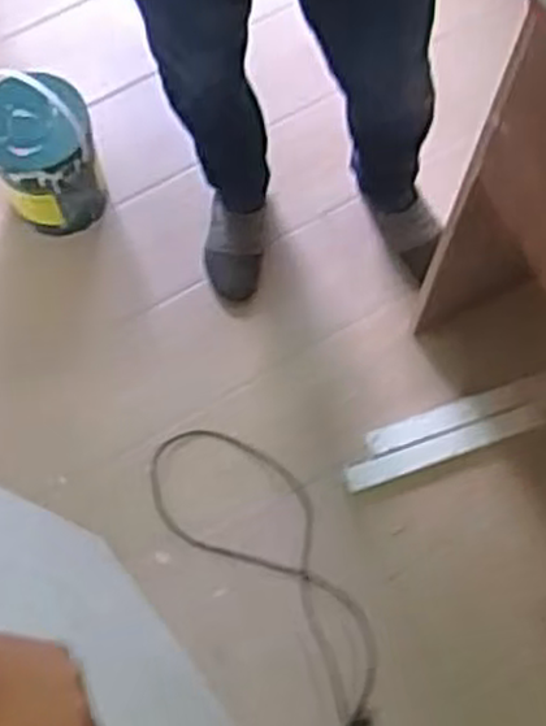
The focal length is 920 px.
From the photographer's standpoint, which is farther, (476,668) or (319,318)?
(319,318)

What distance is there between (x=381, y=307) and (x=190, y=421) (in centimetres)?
38.2

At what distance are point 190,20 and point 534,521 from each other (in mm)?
889

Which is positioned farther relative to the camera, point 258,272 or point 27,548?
point 258,272

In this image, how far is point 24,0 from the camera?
1.870 m

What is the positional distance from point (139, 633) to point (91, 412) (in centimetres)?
44.9

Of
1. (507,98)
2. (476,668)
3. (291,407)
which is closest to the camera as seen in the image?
(507,98)

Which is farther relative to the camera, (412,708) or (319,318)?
(319,318)

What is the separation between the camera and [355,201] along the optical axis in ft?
5.397

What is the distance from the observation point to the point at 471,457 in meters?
1.507

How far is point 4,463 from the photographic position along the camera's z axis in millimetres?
1528

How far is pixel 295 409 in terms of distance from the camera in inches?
61.24

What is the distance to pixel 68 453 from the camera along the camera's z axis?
5.034 ft

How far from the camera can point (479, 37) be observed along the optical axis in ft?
6.260

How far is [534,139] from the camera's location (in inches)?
41.07

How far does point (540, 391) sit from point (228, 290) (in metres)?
0.554

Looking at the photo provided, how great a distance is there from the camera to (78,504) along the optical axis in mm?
1493

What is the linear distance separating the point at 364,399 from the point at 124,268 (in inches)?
19.51

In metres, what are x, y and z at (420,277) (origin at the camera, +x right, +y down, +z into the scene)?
(0.251, -0.142, 1.601)

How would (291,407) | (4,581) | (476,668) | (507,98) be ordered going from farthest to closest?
(291,407) > (476,668) > (4,581) > (507,98)

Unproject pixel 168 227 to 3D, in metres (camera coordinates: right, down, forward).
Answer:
(-0.185, -0.234, 1.691)

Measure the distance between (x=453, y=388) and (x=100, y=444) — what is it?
1.964ft

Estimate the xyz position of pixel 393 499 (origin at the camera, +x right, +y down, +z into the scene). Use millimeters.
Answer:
(196, 223, 1485)
